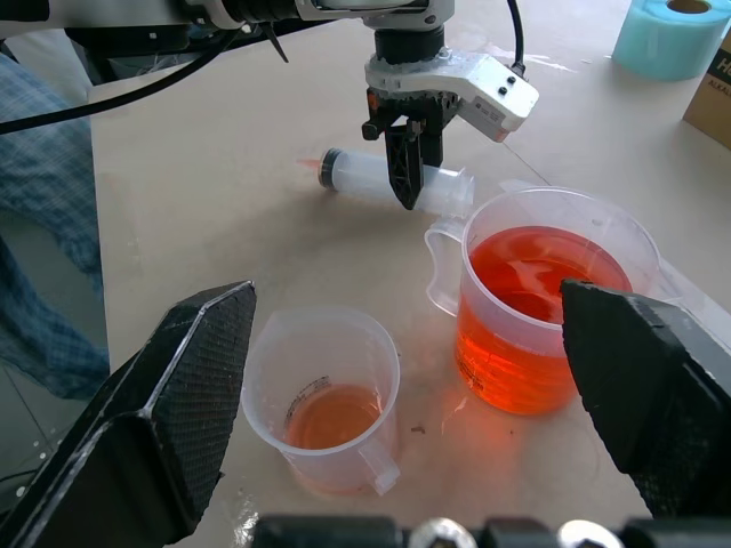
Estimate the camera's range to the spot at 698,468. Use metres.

about 0.061 meters

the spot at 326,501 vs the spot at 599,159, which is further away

the spot at 599,159

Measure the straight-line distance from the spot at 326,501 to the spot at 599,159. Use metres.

about 0.361 meters

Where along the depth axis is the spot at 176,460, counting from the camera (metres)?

about 0.064 meters

